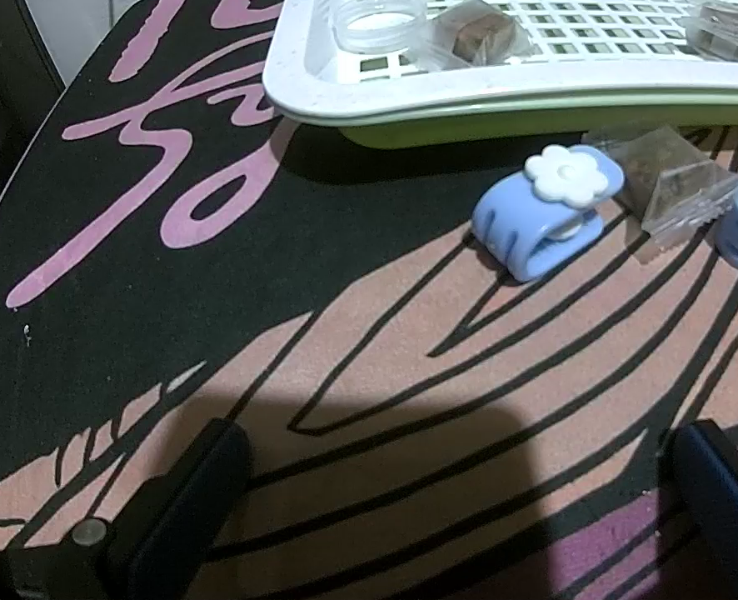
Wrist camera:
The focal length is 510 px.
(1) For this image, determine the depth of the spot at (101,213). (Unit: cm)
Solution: Around 17.9 cm
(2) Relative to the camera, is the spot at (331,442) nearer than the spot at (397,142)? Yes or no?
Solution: Yes
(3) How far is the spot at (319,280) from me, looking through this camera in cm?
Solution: Around 14.7 cm
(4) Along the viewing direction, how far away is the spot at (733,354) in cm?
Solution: Around 11.2 cm
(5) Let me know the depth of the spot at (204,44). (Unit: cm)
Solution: Around 24.9 cm
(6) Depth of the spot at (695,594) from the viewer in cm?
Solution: Around 8.2 cm
